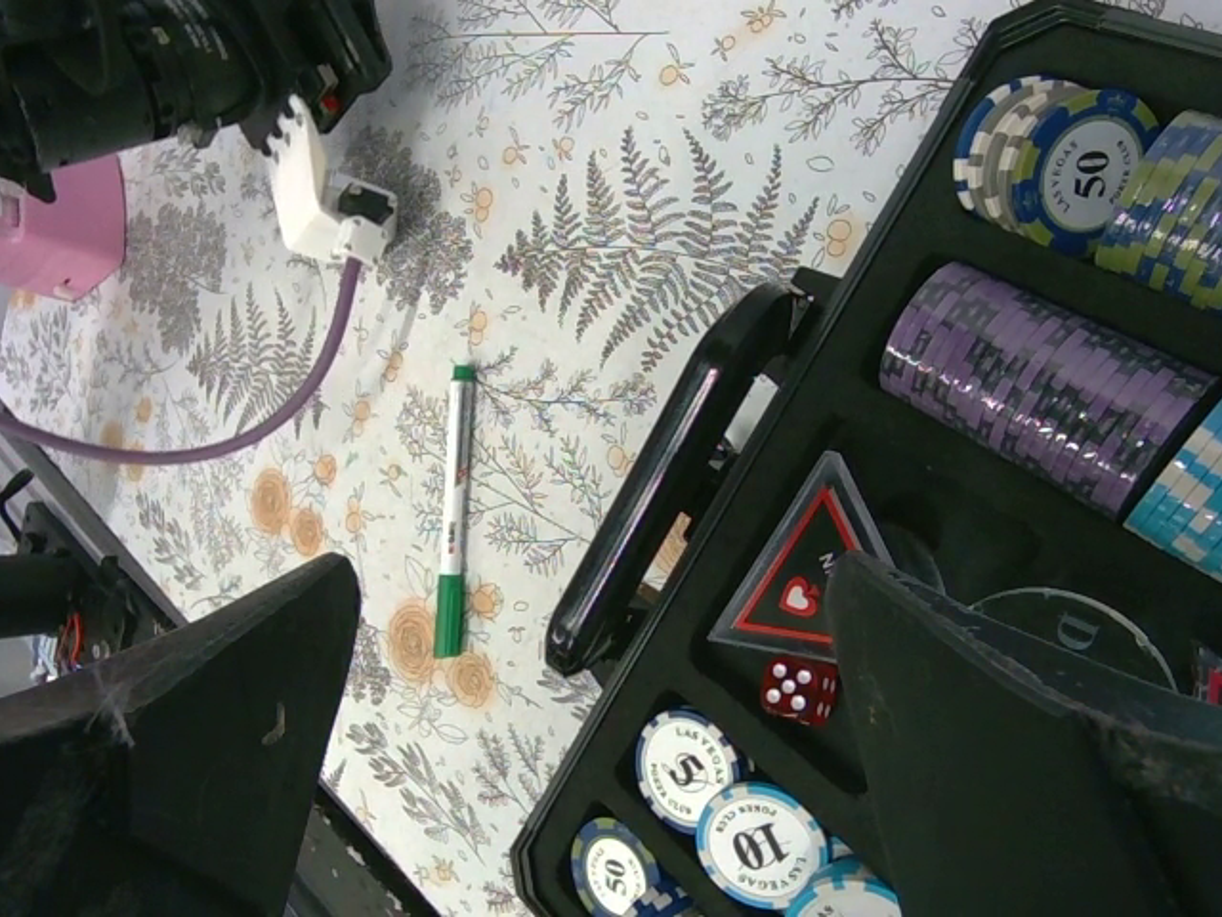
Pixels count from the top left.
Input: Estimate depth: the floral cloth. Measure in centimeters. Roughly is fine. Format: JSON
Output: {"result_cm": 35}
Input: Could you tell me whether the chip located at (686, 763) would fit into a gap 7 centimetres wide? Format: JSON
Output: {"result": true}
Input: how far away is the marker from the camera in this shot
Measure in centimeters. Roughly is fine. Format: JSON
Output: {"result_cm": 39}
Input: Compute the depth of the chip located at (686, 763) in camera coordinates. Measure in centimeters. Roughly is fine. Format: JSON
Output: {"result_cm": 27}
Input: If you stretched a string from the floral cloth located at (636, 153) straight to the marker located at (461, 392), how long would it be, in centimeters? Roughly is fine. Format: JSON
Output: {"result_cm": 13}
